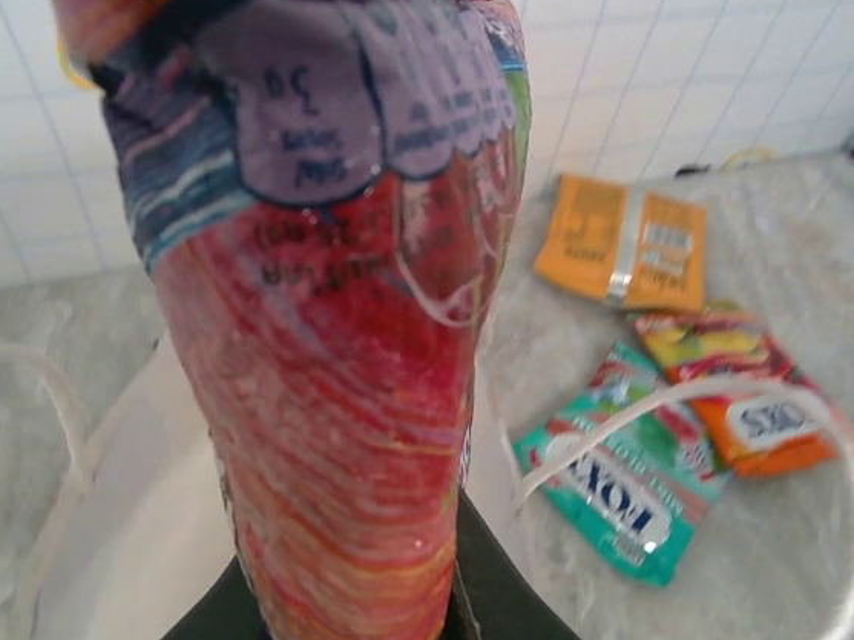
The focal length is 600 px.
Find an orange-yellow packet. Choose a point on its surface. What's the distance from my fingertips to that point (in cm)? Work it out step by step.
Where the fingertips would meet: at (370, 495), depth ≈ 9.6 cm
Orange-yellow packet: at (624, 246), depth ≈ 58.5 cm
Ahead = object depth - fingertip depth = 58.5 - 9.6 = 48.9 cm
Right of the fingertips ≈ 25.6 cm
Down from the fingertips ≈ -7.4 cm
Total distance = √(ahead² + right² + down²) = √(48.9² + 25.6² + (-7.4)²) = 55.7 cm
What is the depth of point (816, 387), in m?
0.495
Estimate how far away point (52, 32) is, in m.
0.445
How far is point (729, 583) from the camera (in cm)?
41.7
